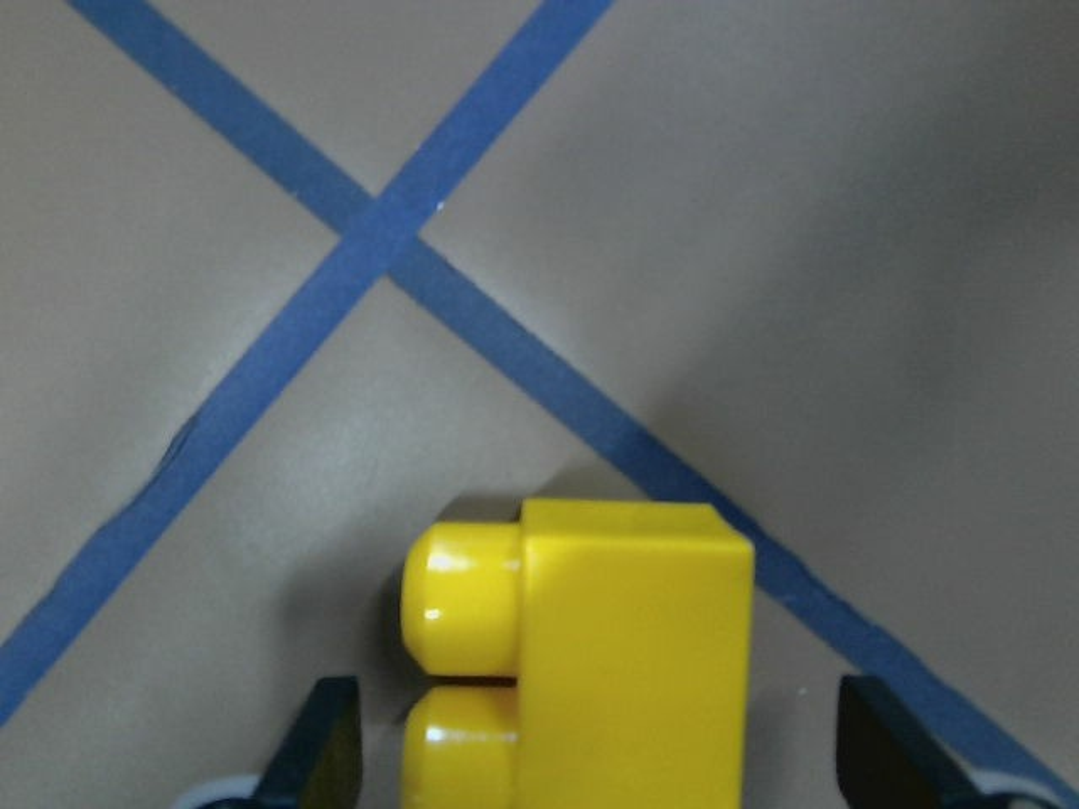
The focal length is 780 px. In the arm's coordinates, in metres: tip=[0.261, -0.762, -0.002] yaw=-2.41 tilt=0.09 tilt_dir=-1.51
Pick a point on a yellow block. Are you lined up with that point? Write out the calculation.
Yellow block: at (607, 658)
Where the gripper would land: (604, 687)
Offset right in the image ≈ -0.002 m
Offset up in the image ≈ 0.017 m
Image right, in the arm's axes = (cos(yaw), sin(yaw)) = (cos(-2.41), sin(-2.41)) = (-0.744, -0.668)
Image up, in the arm's axes = (-sin(yaw), cos(yaw)) = (0.668, -0.744)
Move = offset right × image right + offset up × image up = -0.002 × (-0.744, -0.668) + 0.017 × (0.668, -0.744) = (0.013, -0.011) m
Target = tip + move = (0.261, -0.762) + (0.013, -0.011) = (0.274, -0.773) m
Distance to move = √(0.013² + (-0.011)²) = 0.017 m
Lined up (within 0.02 m)? 0.017 < 0.02, so yes
